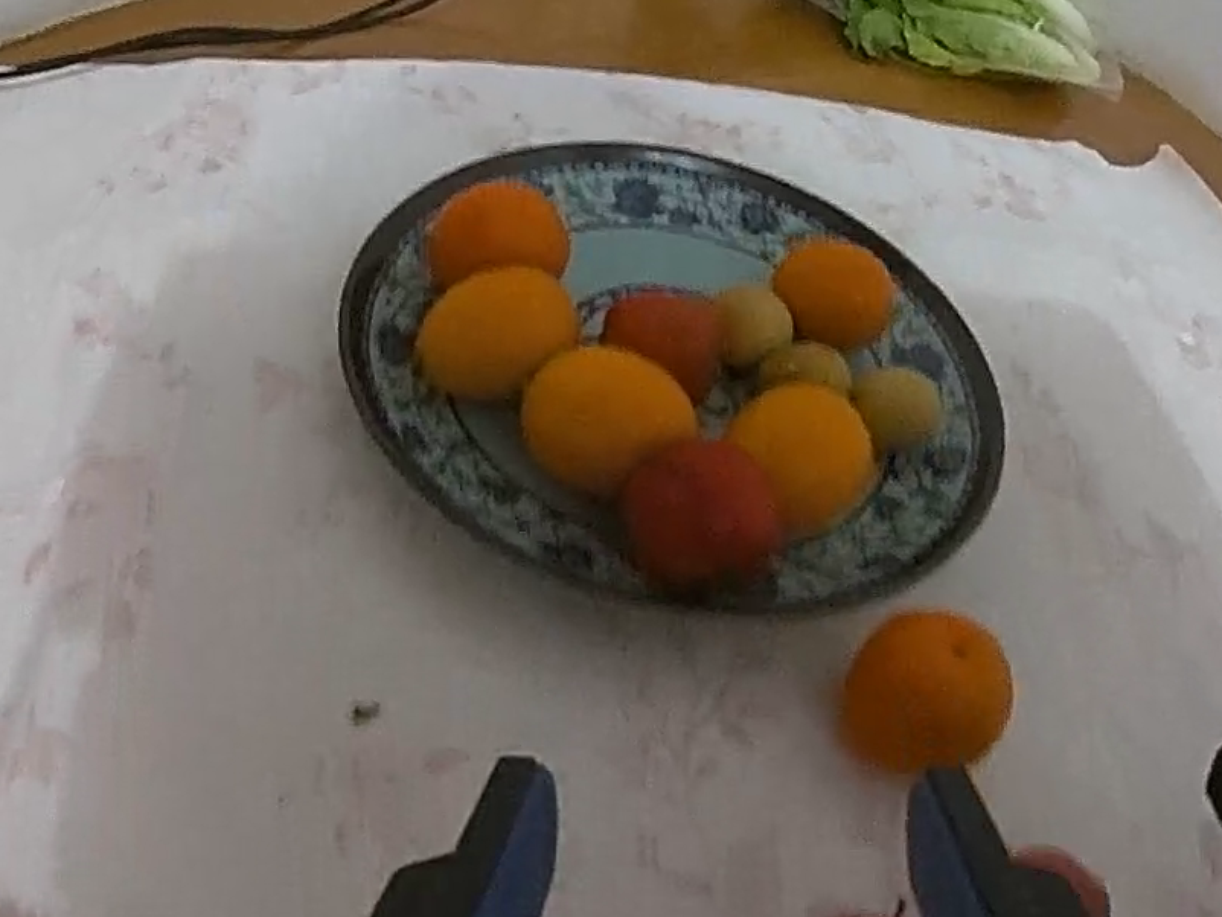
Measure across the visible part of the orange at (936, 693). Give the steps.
Physical size ≈ 3.5 cm
Edges: (841, 693), (1012, 693)
Apparent size = 1012 - 841 = 171 px
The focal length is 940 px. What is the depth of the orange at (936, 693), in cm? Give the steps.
Distance = focal length * physical size / apparent size = 940 * 3.5 / 171 = 19.2 cm
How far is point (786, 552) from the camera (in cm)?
21.5
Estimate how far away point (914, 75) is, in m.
0.446
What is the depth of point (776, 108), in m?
0.370
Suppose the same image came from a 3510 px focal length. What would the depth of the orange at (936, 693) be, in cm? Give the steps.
Distance = focal length * physical size / apparent size = 3510 * 3.5 / 171 = 71.8 cm
